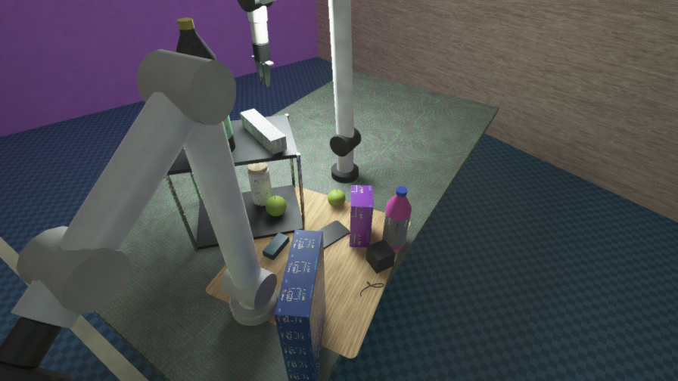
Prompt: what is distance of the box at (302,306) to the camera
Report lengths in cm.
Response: 54.4 centimeters

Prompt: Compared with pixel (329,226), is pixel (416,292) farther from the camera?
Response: yes

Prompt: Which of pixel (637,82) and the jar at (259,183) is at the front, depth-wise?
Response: the jar at (259,183)

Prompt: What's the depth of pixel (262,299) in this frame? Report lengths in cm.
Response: 78.1 centimeters

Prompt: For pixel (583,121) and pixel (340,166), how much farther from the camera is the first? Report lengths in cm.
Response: 115.9 centimeters

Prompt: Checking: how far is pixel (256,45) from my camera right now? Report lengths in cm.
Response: 113.5 centimeters

